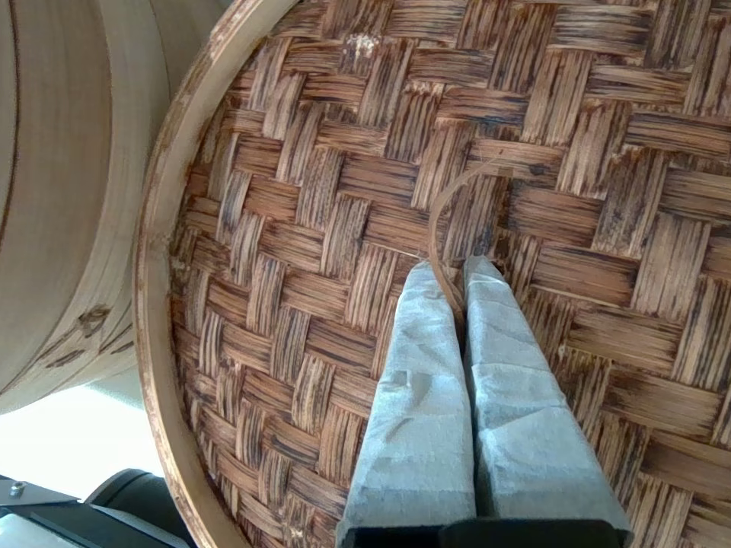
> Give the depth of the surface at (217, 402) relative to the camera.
19.8 cm
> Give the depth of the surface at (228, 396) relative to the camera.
19.6 cm
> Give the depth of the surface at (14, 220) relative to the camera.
15.7 cm
